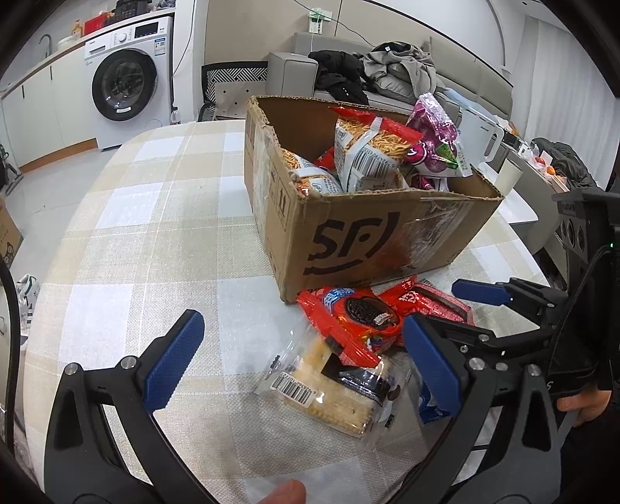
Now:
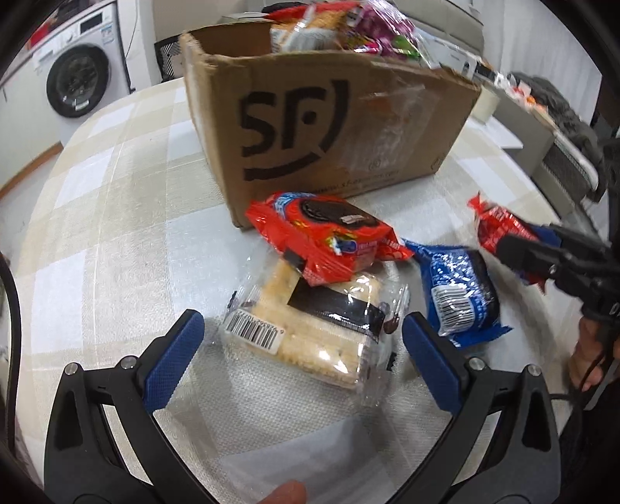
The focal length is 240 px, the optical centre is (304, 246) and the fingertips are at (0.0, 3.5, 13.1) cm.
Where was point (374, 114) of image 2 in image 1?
[412, 230]
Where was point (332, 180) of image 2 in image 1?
[367, 274]
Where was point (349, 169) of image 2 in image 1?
[382, 267]
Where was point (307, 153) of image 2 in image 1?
[354, 259]
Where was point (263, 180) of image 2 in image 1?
[317, 274]
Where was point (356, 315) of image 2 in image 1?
[369, 385]
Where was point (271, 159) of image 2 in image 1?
[327, 262]
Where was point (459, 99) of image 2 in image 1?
[479, 213]
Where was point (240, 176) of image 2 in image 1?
[300, 271]
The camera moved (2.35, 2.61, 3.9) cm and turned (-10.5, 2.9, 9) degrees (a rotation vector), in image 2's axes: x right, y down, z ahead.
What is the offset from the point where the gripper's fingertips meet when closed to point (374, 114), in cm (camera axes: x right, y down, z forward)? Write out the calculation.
Match in image 1: (412, 230)
Lens distortion: too large to triangulate
Estimated depth ≈ 11.7 cm
Right of the camera ≈ 4.0 cm
Down from the camera ≈ -7.5 cm
From the fingertips = (right, down, depth) - fingertips = (4.0, -7.5, 11.7) - (0.0, 3.5, 13.1) = (4.0, -11.0, -1.4) cm
If I closed now, would that point be between the fingertips? no
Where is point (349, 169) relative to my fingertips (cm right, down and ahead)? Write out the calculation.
Match in image 1: (382, 267)
Lens distortion: too large to triangulate
Estimated depth ≈ 15.6 cm
Right of the camera ≈ 3.1 cm
Down from the camera ≈ -5.2 cm
From the fingertips = (right, down, depth) - fingertips = (3.1, -5.2, 15.6) - (0.0, 3.5, 13.1) = (3.1, -8.7, 2.5) cm
If I closed now, would that point be between the fingertips? no
